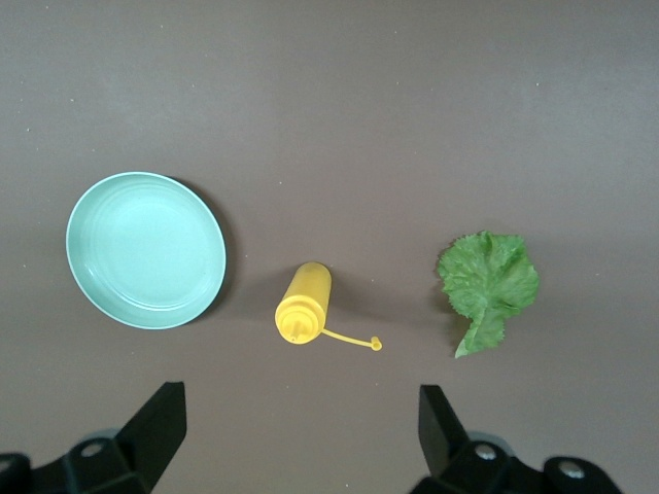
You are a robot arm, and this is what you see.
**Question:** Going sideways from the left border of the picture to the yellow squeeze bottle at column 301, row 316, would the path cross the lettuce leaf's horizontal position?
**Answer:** No

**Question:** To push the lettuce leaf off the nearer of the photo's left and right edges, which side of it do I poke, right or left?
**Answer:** Left

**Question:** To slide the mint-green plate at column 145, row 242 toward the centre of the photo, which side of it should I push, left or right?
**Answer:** Left

